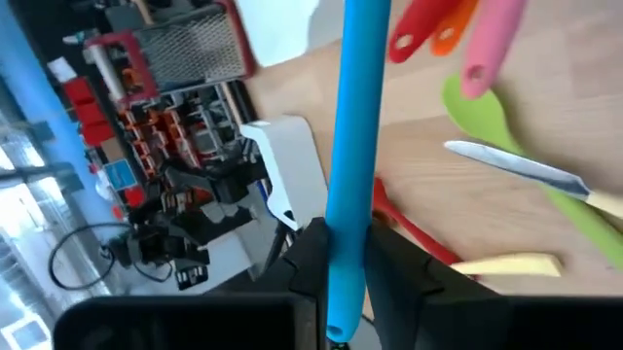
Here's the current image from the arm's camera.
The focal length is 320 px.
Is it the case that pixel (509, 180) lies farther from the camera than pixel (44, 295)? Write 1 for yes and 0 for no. 0
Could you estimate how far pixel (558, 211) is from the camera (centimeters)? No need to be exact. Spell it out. twenty-five centimetres
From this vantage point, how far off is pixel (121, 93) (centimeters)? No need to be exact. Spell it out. fifty-four centimetres
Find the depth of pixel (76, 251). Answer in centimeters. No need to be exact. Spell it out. three hundred eighty-seven centimetres
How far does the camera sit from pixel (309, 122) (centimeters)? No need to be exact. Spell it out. fifty-three centimetres
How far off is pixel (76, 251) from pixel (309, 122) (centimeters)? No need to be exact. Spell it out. four hundred fifty-five centimetres
